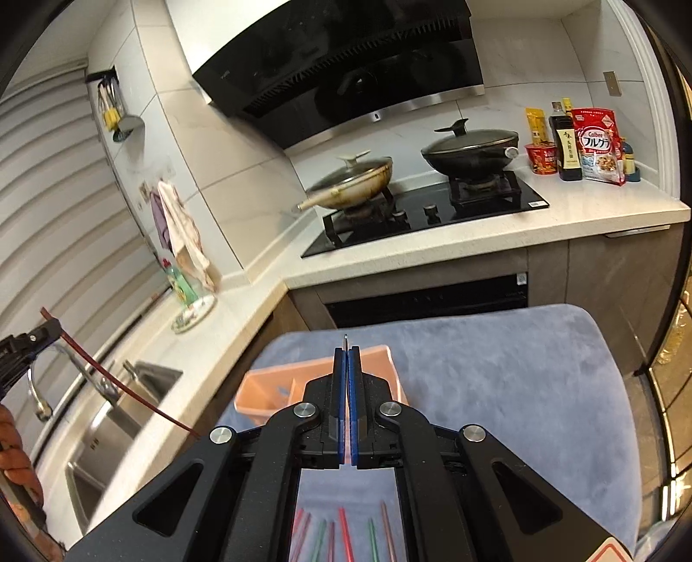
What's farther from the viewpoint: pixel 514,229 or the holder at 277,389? Pixel 514,229.
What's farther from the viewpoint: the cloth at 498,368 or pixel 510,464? The cloth at 498,368.
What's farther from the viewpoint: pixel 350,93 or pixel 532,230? Pixel 350,93.
